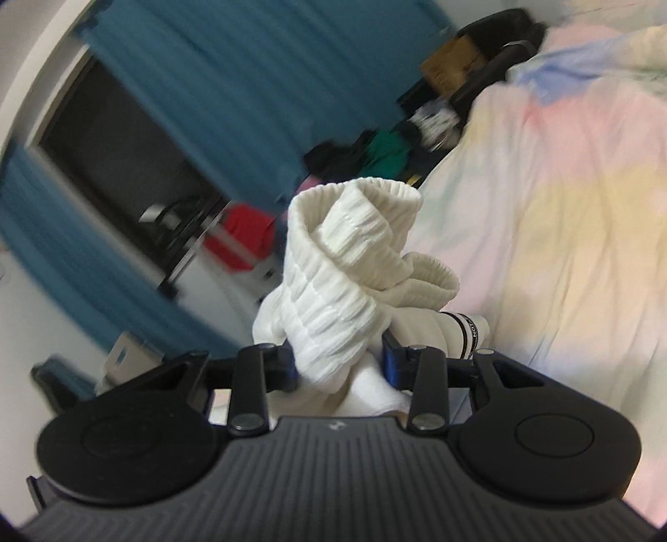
Q1. Distance, pixel [151, 336] to pixel [140, 84]? Use centimetres.
A1. 163.5 cm.

Q2. Which one's further back, pixel [511, 268] or pixel [412, 169]?
A2. Pixel [412, 169].

Q3. Tell me how far into the scene pixel [483, 82] sits, measured from the camera. Use centimetres.
A3. 89.4 cm.

Q4. Depth to pixel [140, 84], please. Use centimetres.
A4. 127.2 cm.

Q5. I'm checking: pixel [501, 315] further than 90 cm from the camera?
A5. Nope.

Q6. At what distance from the camera does pixel [151, 336] appear? Use centimetres.
A6. 183.4 cm.

Q7. camera to pixel [546, 311] distance pls
Use centimetres.
A7. 31.9 cm.

